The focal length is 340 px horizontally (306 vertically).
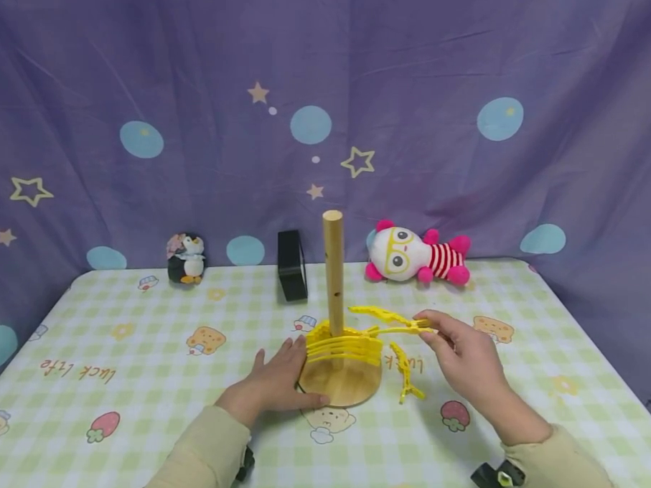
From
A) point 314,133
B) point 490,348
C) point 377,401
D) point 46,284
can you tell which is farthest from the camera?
point 46,284

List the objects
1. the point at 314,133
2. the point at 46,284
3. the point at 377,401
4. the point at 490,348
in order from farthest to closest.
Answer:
the point at 46,284 > the point at 314,133 > the point at 377,401 > the point at 490,348

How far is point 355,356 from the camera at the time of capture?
504 millimetres

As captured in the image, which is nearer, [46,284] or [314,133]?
[314,133]

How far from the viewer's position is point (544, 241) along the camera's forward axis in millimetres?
707

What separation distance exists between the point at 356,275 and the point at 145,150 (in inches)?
19.33

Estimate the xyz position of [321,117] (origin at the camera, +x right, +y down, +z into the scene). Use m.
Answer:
(-0.008, -0.242, 0.589)

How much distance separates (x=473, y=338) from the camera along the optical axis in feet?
1.326

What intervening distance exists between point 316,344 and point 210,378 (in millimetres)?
202

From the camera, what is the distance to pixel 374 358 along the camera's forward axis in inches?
19.64

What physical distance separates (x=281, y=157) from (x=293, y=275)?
0.244 m

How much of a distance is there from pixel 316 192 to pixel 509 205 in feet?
1.224

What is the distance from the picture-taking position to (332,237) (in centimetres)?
34.5

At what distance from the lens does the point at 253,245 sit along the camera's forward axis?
2.454 feet

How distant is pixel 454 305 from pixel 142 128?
2.224 ft

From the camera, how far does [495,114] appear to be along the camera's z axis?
582 millimetres

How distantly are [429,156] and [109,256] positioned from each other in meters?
0.715

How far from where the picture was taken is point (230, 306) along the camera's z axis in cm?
66.5

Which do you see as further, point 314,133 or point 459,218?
point 459,218

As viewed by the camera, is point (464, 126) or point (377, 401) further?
point (464, 126)

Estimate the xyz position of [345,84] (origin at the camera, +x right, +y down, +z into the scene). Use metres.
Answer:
(0.031, -0.286, 0.554)

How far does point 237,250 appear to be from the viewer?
754 mm

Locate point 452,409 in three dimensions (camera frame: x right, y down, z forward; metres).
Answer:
(0.183, 0.266, 0.507)
